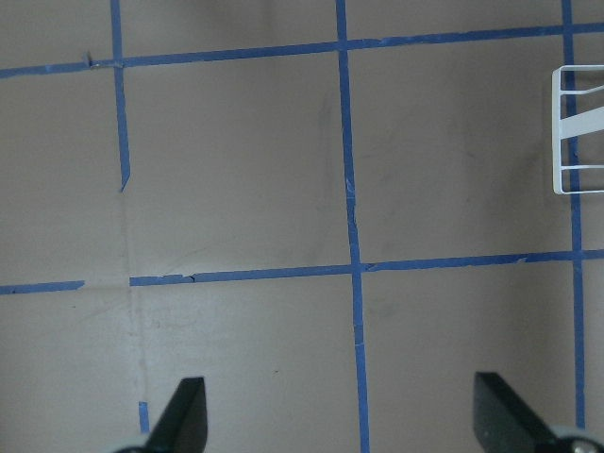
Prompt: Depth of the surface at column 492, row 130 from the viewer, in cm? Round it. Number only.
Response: 47

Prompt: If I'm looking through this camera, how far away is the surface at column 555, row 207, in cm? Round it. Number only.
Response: 47

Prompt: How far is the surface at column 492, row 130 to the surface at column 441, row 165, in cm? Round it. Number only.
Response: 7

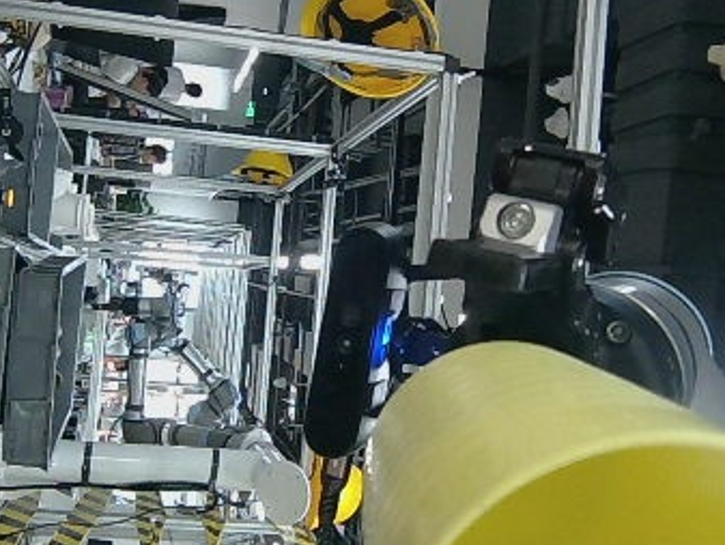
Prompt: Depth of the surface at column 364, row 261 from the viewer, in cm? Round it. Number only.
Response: 36

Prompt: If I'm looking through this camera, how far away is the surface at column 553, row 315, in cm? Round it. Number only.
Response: 26

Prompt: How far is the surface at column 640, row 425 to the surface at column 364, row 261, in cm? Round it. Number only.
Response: 23

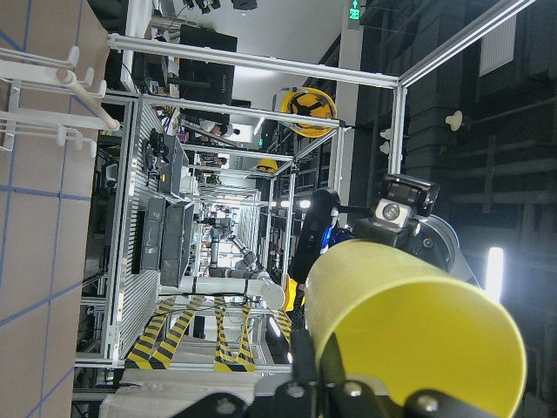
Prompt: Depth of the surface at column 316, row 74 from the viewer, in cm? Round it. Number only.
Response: 126

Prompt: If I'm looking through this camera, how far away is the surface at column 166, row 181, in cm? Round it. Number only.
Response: 222

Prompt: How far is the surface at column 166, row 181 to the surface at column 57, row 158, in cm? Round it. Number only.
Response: 132

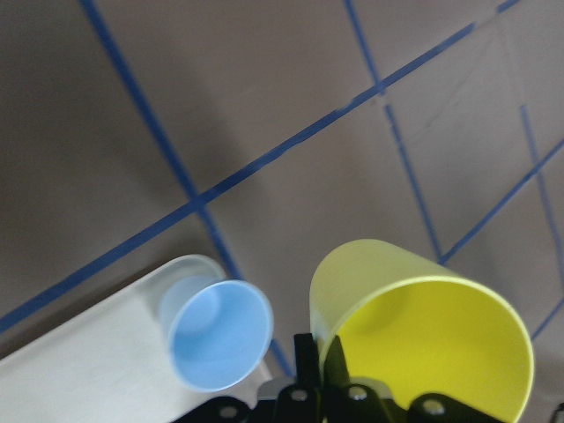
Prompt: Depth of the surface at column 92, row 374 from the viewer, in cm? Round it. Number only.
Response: 32

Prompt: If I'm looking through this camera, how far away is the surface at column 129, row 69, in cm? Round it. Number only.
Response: 33

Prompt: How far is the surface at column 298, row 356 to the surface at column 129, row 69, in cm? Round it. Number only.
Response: 28

